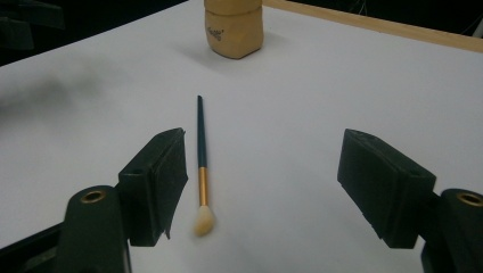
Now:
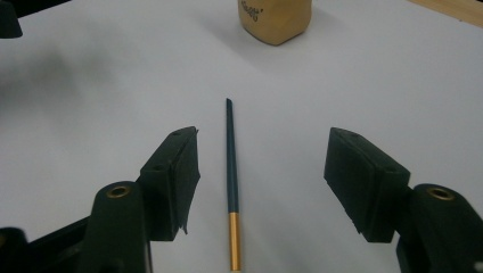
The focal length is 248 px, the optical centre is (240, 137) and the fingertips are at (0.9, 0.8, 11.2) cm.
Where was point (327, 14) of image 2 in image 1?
[278, 35]
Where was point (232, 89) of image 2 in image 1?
[203, 91]
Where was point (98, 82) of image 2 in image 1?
[90, 96]
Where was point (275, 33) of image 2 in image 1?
[235, 48]
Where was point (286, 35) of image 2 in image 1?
[245, 50]
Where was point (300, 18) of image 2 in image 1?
[254, 36]
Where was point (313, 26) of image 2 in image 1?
[267, 44]
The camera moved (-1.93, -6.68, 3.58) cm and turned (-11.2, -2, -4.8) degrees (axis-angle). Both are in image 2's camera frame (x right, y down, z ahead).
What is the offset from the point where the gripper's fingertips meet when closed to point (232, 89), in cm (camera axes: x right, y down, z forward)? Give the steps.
In image 1: (203, 91)
Lens distortion: small
Corrected for the turn = (203, 91) rotated by (11.2, 2, 4.8) degrees = (216, 36)
Shift in y = 36 - 89 = -53 px
Pixels from centre = 36 - 137 = -101 px
Depth = (focal length * move down - pixels from centre * move ahead) / shift = (248 * (-6.68) - (-101) * 3.58) / (-53) = (-1656.64 - (-361.58)) / (-53) = -1295.06 / (-53) = 24.4 cm
Right of the camera = (x - centre x) * depth / focal length = (232 - 240) * 24.4 / 248 = -0.8 cm
Down from the camera = (y - centre y) * depth / focal length = (89 - 137) * 24.4 / 248 = -4.7 cm
From the fingertips = (right, down, depth) - fingertips = (-0.8, -4.7, 24.4) - (0.9, 0.8, 11.2) = (-1.7, -5.5, 13.2) cm
Is that point where the fingertips would close? no
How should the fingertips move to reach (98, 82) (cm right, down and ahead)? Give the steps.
In image 1: (90, 96)
Lens distortion: small
Corrected for the turn = (90, 96) rotated by (11.2, 2, 4.8) degrees = (99, 32)
Shift in y = 32 - 82 = -50 px
Pixels from centre = 32 - 137 = -105 px
Depth = (focal length * move down - pixels from centre * move ahead) / shift = (248 * (-6.68) - (-105) * 3.58) / (-50) = (-1656.64 - (-375.9)) / (-50) = -1280.74 / (-50) = 25.6 cm
Right of the camera = (x - centre x) * depth / focal length = (98 - 240) * 25.6 / 248 = -14.7 cm
Down from the camera = (y - centre y) * depth / focal length = (82 - 137) * 25.6 / 248 = -5.7 cm
From the fingertips = (right, down, depth) - fingertips = (-14.7, -5.7, 25.6) - (0.9, 0.8, 11.2) = (-15.6, -6.5, 14.4) cm
Is that point where the fingertips would close? no
